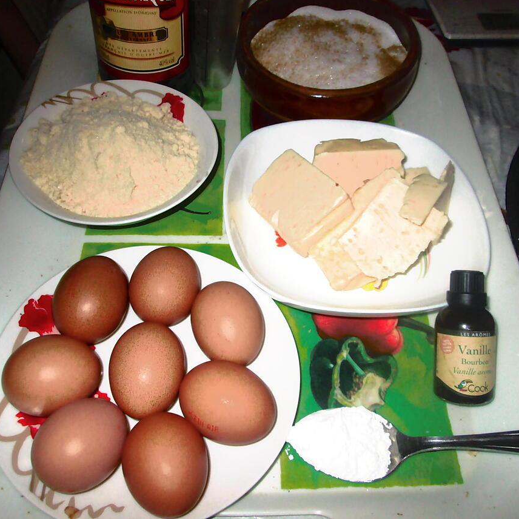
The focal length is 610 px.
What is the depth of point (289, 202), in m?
0.465
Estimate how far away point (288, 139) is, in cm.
51.0
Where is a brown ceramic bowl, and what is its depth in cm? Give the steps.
Position in the image: (327, 98)
Edge pixels: (236, 47), (418, 65)
Span in pixels = √((418 − 236)² + (65 − 47)²) = 183 px
True span ≈ 15.1 cm
Depth = focal length × true span / span in pixels = 610 × 15.1 / 183 = 50.3 cm
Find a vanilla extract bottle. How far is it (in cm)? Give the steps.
Position in the image: (465, 343)
Edge pixels: (465, 404), (466, 271)
Span in pixels = √((466 − 465)² + (404 − 271)²) = 133 px
True span ≈ 8.8 cm
Depth = focal length × true span / span in pixels = 610 × 8.8 / 133 = 40.4 cm
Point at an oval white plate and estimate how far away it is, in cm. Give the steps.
Position in the image: (306, 272)
Edge pixels: (223, 196), (489, 257)
Span in pixels = √((489 − 223)² + (257 − 196)²) = 273 px
True span ≈ 21.2 cm
Depth = focal length × true span / span in pixels = 610 × 21.2 / 273 = 47.4 cm
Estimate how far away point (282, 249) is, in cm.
48.0
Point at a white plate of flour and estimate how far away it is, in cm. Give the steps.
Position in the image: (113, 162)
Edge pixels: (8, 165), (216, 143)
Span in pixels = √((216 − 8)² + (165 − 143)²) = 209 px
True span ≈ 16.6 cm
Depth = focal length × true span / span in pixels = 610 × 16.6 / 209 = 48.4 cm
